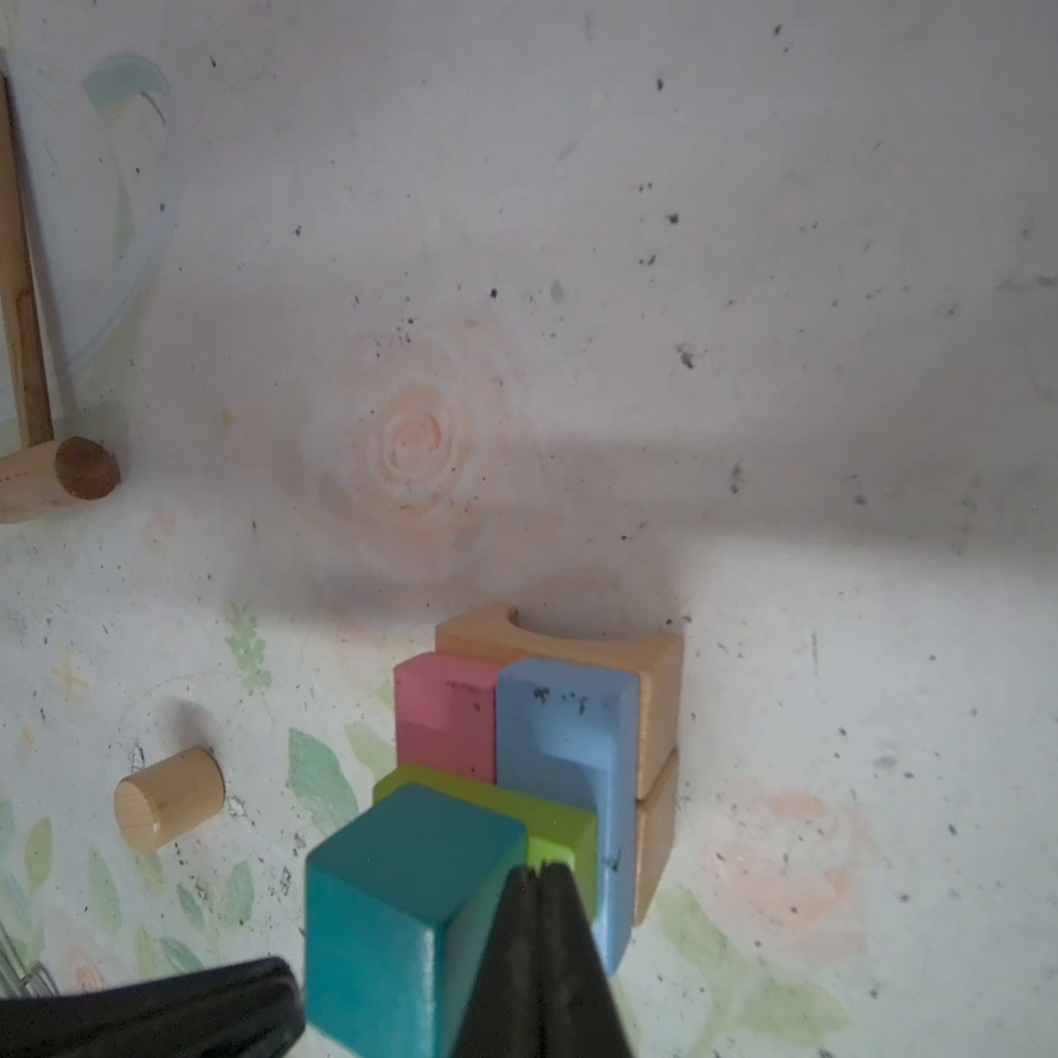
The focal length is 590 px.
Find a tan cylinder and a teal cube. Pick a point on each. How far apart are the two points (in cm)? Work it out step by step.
Tan cylinder: at (169, 799), depth ≈ 23.6 cm
Teal cube: at (410, 872), depth ≈ 10.0 cm
Difference across the image ≈ 13.1 cm
Depth difference = 23.6 − 10.0 = 13.6 cm
Straight-line distance = √(difference across the image² + depth difference²) = √(13.1² + 13.6²) = 18.9 cm
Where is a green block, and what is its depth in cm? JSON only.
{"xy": [557, 824], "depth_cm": 11.9}
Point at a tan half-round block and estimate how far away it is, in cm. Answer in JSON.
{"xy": [480, 633], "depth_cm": 15.2}
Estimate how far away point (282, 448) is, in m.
0.213
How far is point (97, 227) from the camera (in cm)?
24.3
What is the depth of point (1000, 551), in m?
0.124
